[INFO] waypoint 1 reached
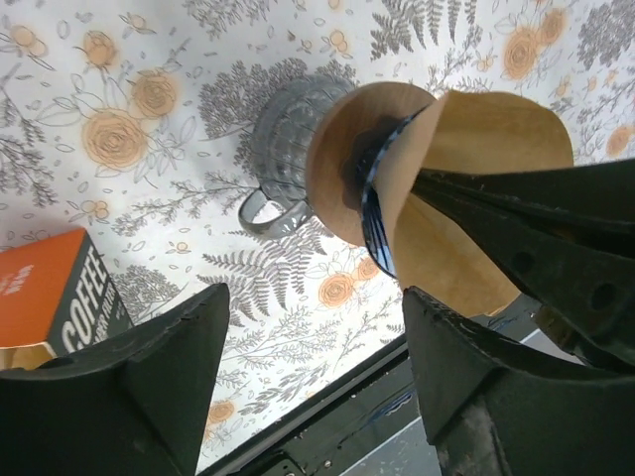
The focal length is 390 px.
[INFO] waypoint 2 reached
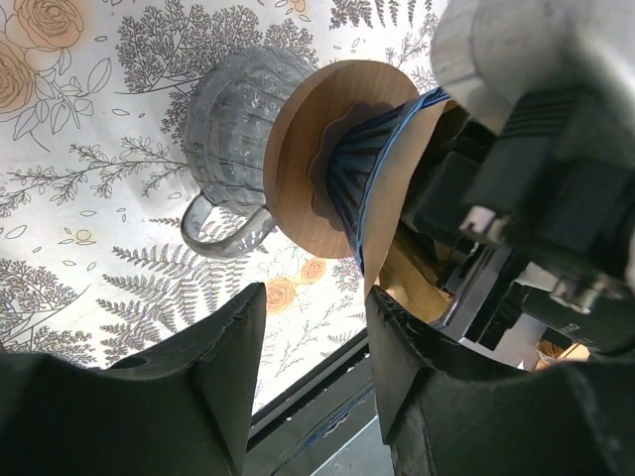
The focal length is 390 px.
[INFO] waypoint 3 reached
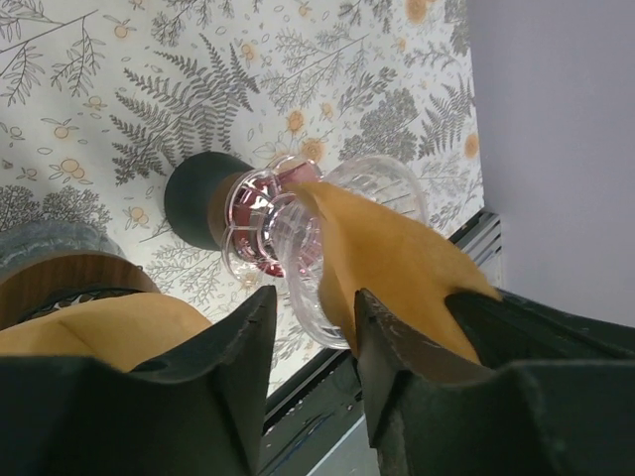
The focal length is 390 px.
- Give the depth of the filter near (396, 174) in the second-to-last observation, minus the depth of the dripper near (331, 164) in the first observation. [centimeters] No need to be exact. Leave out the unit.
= -9
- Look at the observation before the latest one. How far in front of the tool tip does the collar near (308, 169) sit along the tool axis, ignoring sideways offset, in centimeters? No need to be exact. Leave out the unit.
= 6
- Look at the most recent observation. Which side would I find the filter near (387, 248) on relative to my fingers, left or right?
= right
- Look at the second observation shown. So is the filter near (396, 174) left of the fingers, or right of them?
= right
